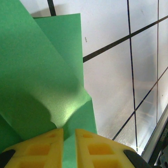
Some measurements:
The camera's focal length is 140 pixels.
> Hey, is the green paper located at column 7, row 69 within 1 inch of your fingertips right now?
No.
